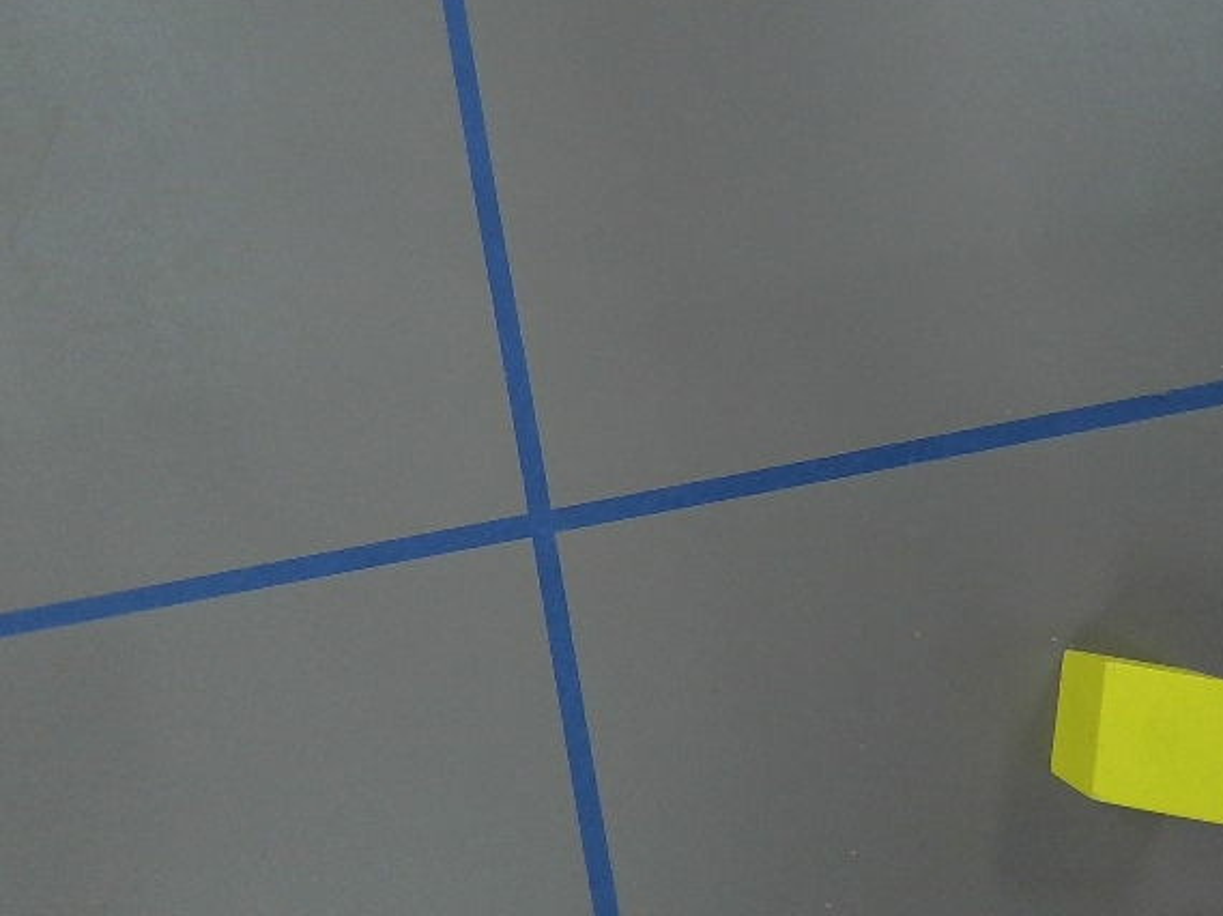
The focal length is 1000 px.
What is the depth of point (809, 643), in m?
0.40
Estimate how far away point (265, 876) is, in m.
0.40
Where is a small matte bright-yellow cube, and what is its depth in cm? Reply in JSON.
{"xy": [1148, 734], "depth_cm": 34.6}
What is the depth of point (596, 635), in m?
0.40
